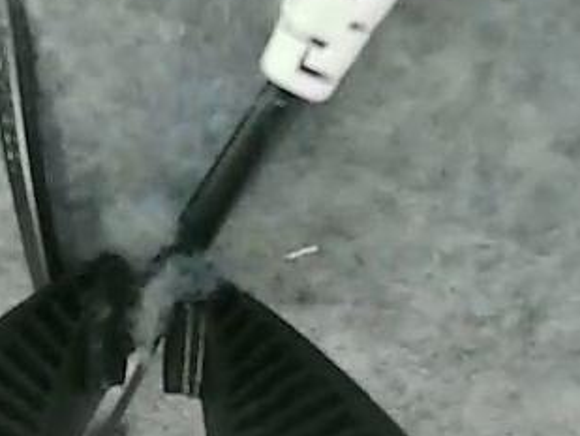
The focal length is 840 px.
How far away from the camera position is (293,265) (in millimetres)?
119

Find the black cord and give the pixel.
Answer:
[229, 164]

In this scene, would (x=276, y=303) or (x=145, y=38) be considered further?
(x=276, y=303)

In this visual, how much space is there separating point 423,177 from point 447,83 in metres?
0.013

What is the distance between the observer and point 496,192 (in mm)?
116

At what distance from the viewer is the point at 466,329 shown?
0.418 ft

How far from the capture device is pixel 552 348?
13.0 centimetres

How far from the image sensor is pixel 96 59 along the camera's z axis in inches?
4.00

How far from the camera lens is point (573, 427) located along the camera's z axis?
13.9 cm

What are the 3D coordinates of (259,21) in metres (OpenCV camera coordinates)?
(-0.004, -0.024, 0.101)

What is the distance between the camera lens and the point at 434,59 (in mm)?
105

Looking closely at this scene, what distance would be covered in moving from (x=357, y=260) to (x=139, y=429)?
0.045 meters

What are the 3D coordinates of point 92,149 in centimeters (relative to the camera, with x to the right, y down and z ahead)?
(-2.6, -0.9, 10.8)

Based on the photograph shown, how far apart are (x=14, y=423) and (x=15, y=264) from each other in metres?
0.030

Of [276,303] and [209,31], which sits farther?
[276,303]

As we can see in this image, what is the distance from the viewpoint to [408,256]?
0.120 meters
